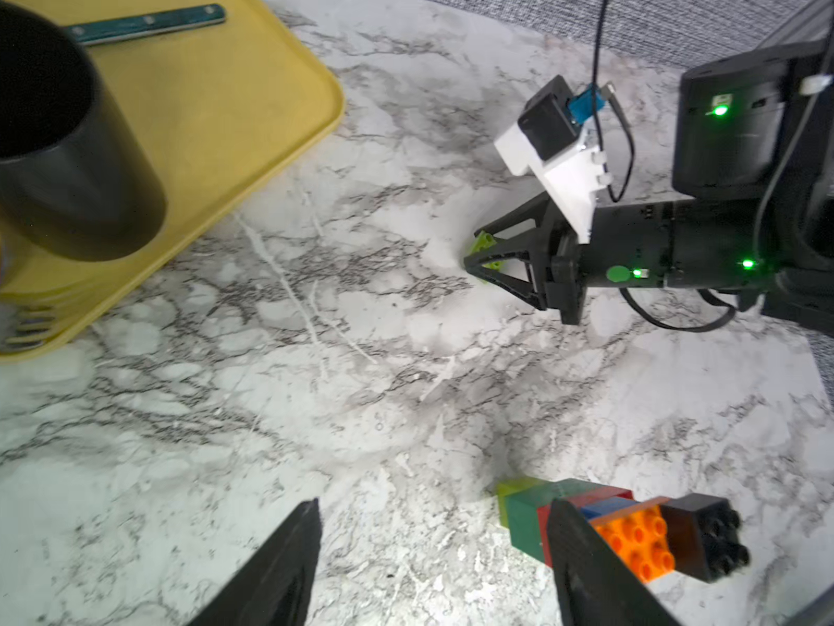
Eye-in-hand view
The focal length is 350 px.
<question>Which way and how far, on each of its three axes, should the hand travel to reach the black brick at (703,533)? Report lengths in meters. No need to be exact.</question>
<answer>Move 0.14 meters to the right, 0.08 meters down and 0.05 meters forward.</answer>
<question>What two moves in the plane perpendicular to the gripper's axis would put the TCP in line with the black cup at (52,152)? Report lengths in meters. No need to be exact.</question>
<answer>Aligning the claw with the black cup at (52,152) in the gripper frame takes 0.16 meters to the left and 0.08 meters up.</answer>
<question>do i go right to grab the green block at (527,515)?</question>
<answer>yes</answer>
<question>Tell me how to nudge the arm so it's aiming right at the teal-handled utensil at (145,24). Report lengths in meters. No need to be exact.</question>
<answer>0.21 meters to the left and 0.15 meters up, roughly.</answer>
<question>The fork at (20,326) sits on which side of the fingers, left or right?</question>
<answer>Left, that's it.</answer>
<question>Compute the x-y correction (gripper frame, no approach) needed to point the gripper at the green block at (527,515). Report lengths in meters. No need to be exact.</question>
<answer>The sideways and vertical offset from the gripper's axis to the green block at (527,515) is 0.06 meters to the right and 0.12 meters down.</answer>
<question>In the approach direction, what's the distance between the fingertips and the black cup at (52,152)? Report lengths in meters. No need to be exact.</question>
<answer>Around 0.10 meters to go.</answer>
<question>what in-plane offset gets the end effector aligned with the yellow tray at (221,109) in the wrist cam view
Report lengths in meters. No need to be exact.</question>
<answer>Shift 0.16 meters to the left and 0.10 meters up.</answer>
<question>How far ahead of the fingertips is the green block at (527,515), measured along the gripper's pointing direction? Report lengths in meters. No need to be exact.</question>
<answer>Looks like 0.09 meters.</answer>
